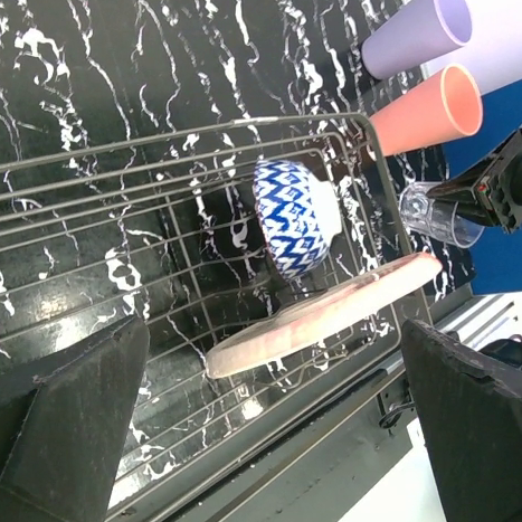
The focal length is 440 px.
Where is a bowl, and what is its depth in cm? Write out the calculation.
Position in the image: (294, 214)
Endpoints: (282, 160), (316, 265)
Size in pixels = √((316 - 282)² + (265 - 160)²) = 110 px
Actual size ≈ 9.6 cm
Depth = focal length · actual size / size in pixels = 440 · 9.6 / 110 = 38.4 cm
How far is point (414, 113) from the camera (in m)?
0.527
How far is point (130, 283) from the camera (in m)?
0.382
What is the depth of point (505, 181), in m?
0.453
